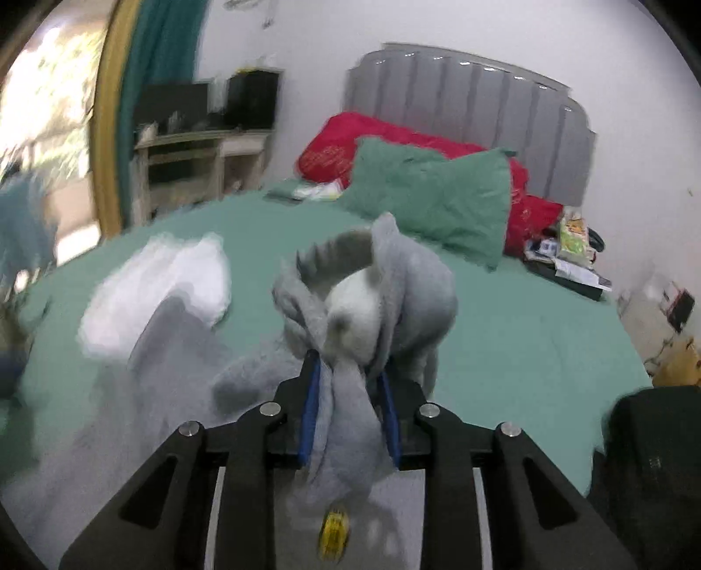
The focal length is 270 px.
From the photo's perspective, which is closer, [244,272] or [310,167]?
[244,272]

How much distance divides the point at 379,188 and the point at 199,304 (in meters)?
0.776

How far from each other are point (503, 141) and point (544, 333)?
116.4 centimetres

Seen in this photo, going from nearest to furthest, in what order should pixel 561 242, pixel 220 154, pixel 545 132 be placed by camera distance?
1. pixel 561 242
2. pixel 545 132
3. pixel 220 154

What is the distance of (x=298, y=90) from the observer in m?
1.465

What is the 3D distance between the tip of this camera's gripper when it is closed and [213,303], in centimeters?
31.5

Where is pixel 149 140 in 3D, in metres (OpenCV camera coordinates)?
(-1.085, -0.829, 0.996)

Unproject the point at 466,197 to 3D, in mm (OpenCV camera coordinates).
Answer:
(362, -290, 733)

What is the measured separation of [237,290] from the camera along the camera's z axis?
45.5 cm

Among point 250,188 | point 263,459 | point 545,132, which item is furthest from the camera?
point 250,188

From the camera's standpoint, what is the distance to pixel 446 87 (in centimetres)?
108.9

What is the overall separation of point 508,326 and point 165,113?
1963mm

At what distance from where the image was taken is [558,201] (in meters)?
1.081

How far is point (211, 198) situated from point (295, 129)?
76.2cm

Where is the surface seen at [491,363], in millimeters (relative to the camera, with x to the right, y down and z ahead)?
(230, 114, 379)

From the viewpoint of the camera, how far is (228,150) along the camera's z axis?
1.356 metres

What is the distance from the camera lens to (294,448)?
0.200 ft

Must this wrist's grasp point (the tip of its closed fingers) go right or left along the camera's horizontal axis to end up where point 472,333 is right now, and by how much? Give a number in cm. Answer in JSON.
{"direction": "right", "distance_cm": 22.2}

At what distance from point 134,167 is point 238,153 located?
2.183ft

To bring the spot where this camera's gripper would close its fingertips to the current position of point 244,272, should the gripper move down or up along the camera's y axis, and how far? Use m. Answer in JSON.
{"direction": "up", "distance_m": 0.076}

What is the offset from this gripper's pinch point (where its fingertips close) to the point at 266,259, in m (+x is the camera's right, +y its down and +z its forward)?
(-0.178, -0.107, 0.435)

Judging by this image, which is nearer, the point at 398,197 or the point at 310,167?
the point at 398,197

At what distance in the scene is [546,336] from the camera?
0.455 meters

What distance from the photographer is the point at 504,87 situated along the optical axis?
936 millimetres

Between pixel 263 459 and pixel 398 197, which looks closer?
pixel 263 459

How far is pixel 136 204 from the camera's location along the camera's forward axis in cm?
112.4

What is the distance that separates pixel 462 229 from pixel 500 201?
6.10 inches
